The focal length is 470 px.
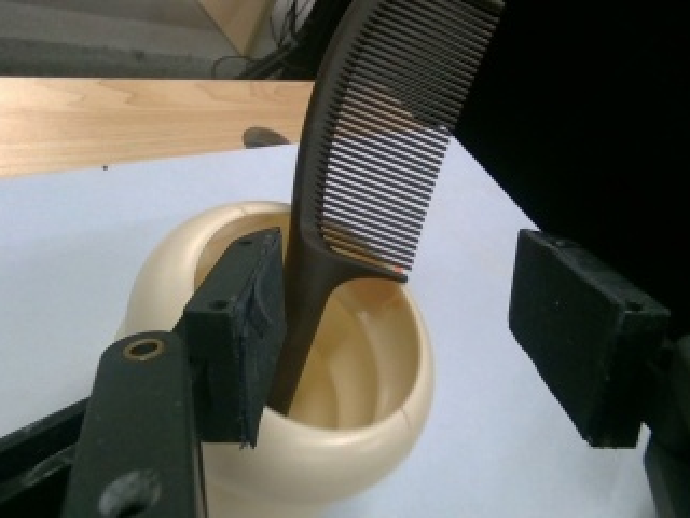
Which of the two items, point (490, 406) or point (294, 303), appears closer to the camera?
point (294, 303)

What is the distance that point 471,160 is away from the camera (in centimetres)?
53.4

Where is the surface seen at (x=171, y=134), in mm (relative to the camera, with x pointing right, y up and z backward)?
(-128, 91, -346)

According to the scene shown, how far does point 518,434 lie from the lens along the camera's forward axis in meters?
0.304

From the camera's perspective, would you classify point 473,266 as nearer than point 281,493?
No

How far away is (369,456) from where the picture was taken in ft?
0.432

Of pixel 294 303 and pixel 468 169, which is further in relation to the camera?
pixel 468 169

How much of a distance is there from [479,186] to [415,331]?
37.4cm

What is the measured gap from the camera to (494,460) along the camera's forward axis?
280mm

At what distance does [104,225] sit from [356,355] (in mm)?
154

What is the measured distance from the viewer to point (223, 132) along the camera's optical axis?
1.234 ft

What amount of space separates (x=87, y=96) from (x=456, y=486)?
0.346 meters

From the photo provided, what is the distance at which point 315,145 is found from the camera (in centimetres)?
14.5

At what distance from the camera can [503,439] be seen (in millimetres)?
295

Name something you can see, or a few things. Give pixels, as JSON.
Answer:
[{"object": "comb", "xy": [369, 130]}]

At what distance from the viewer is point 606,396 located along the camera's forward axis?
7.4cm

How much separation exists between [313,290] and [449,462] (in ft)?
0.535

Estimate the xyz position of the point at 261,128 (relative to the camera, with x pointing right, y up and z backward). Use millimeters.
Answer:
(-71, 112, -404)
